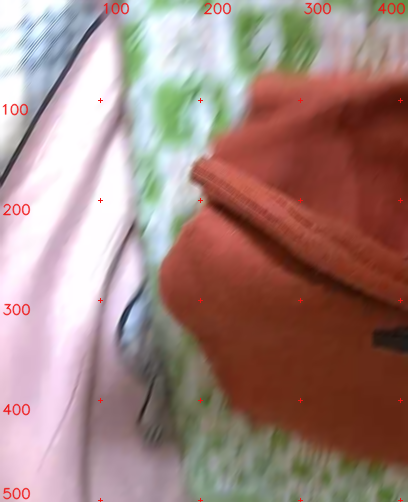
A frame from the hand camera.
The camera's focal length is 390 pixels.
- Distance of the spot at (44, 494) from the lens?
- 23.6 cm
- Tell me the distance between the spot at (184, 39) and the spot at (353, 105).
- 9.3 cm
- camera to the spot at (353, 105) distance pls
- 15.1 cm
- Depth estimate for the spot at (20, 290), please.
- 21.4 cm
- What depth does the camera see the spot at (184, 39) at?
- 18.0 cm
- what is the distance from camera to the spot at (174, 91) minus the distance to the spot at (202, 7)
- 3.3 cm
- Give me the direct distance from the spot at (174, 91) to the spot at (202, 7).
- 4.9 cm
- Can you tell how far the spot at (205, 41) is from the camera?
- 17.6 cm
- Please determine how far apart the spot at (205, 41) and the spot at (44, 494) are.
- 31.2 cm
